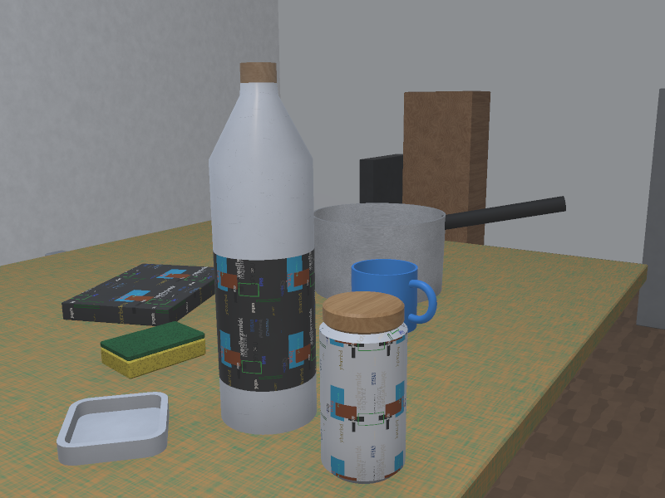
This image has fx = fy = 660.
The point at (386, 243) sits 89.3 centimeters from the camera.
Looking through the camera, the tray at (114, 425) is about 57.9 centimeters away.
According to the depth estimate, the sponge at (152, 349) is 69.4 centimeters from the camera.
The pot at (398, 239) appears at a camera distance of 89.3 centimeters.
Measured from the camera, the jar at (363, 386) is 46.9 centimeters away.
